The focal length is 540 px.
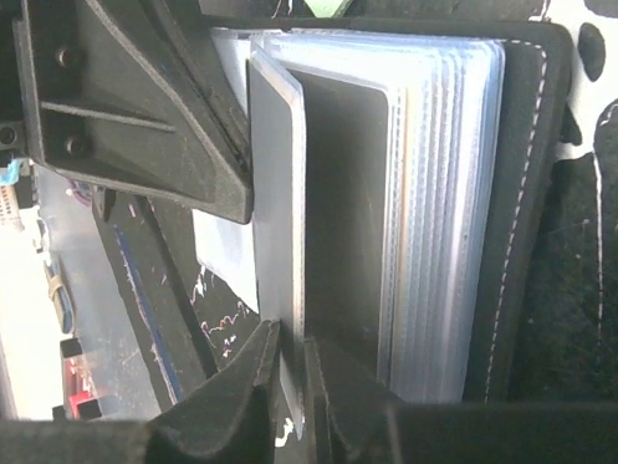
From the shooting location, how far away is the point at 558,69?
0.100m

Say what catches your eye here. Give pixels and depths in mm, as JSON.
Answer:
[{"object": "black sleeve holder", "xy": [521, 205], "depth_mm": 110}]

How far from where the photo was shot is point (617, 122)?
96mm

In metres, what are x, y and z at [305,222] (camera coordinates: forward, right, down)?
(0.130, -0.001, -0.002)

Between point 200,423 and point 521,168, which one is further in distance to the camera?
point 521,168

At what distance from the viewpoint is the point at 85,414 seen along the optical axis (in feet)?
2.531

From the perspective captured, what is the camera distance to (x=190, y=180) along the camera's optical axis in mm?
169

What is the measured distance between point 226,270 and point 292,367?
78 millimetres

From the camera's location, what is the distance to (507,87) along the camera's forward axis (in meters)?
0.107

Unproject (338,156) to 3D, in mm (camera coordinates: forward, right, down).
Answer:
(119, 6, -16)

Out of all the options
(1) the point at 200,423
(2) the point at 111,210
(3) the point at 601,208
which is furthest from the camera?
(2) the point at 111,210

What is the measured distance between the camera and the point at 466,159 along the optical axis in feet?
0.354

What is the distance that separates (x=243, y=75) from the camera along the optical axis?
0.162m

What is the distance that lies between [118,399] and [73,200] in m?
0.233

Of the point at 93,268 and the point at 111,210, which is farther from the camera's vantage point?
the point at 93,268

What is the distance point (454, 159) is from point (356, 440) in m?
0.065

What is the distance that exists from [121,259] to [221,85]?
0.314 metres

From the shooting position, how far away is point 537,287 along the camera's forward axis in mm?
114
